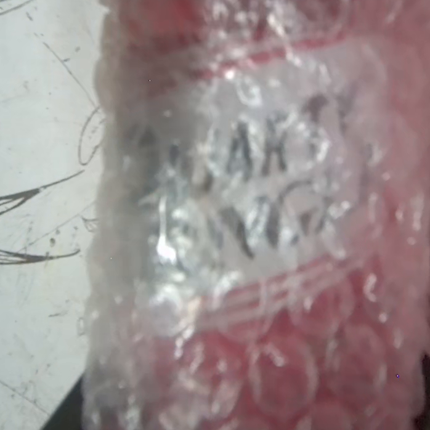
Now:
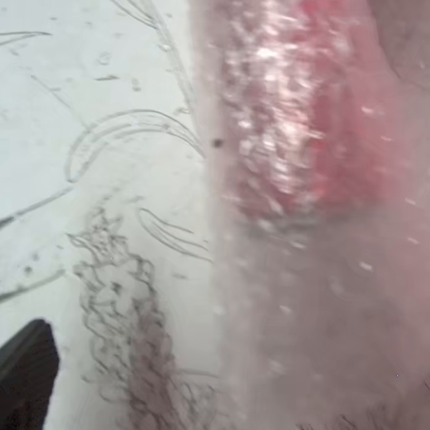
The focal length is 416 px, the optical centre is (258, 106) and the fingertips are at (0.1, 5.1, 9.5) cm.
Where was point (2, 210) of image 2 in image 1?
[31, 181]
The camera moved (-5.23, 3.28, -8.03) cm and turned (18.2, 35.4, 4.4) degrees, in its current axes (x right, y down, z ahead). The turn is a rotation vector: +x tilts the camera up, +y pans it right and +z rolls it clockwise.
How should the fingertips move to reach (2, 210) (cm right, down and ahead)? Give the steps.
Same point in image 1: (31, 181)
Lens distortion: small
Without the rotation = (31, 181) rotated by (-18.2, -35.4, -4.4) degrees = (-745, 595)
Shift in x = -745 - 2 = -747 px
Pixels from centre = -745 - 258 = -1003 px
Depth = (focal length × move right - pixels from centre × move ahead) / shift = (416 × (-5.23) - (-1003) × (-8.03)) / (-747) = (-2175.68 - 8054.09) / (-747) = -10229.77 / (-747) = 13.7 cm
Right of the camera ≈ -8.5 cm
Down from the camera ≈ 3.2 cm
From the fingertips = (right, down, depth) - fingertips = (-8.5, 3.2, 13.7) - (0.1, 5.1, 9.5) = (-8.6, -1.9, 4.2) cm
Between the fingers? no
